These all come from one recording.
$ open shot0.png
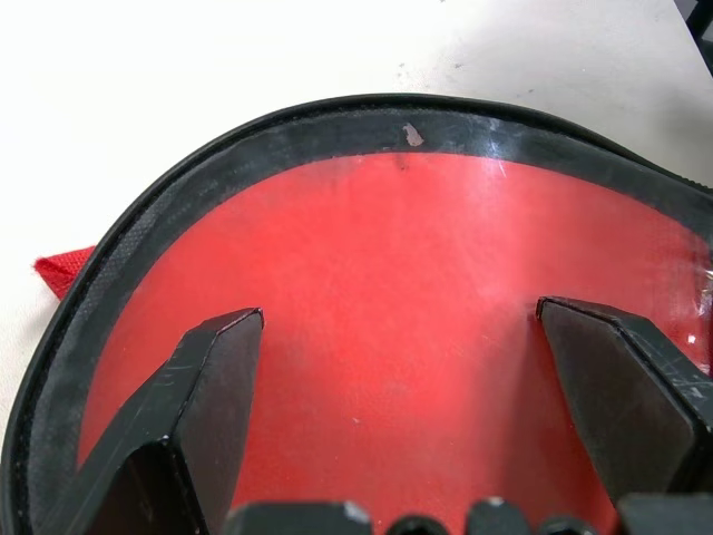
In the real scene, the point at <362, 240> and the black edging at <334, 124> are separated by four centimetres, point to point.
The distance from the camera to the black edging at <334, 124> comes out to fourteen centimetres.
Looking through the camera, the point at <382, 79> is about eighteen centimetres away.
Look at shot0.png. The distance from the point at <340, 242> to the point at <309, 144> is four centimetres.
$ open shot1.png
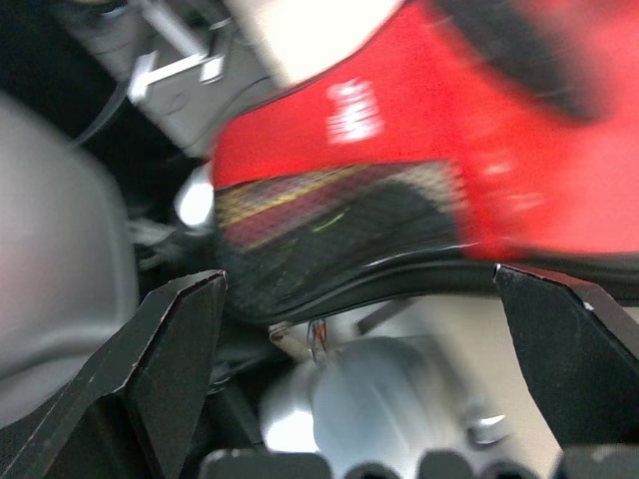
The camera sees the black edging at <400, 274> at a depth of fifteen centimetres.
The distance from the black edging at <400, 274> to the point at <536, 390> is seven centimetres.
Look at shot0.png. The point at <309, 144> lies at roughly thirteen centimetres from the camera.
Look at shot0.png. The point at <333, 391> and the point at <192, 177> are seven centimetres apart.
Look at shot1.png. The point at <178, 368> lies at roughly seven centimetres from the camera.
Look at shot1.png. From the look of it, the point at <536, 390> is eight centimetres from the camera.
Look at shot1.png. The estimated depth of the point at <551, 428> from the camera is eight centimetres.
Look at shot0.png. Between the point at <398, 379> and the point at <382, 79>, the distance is thirteen centimetres.
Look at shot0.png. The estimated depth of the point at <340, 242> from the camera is twelve centimetres.
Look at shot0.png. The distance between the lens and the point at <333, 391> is ten centimetres.
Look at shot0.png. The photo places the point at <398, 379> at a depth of ten centimetres.
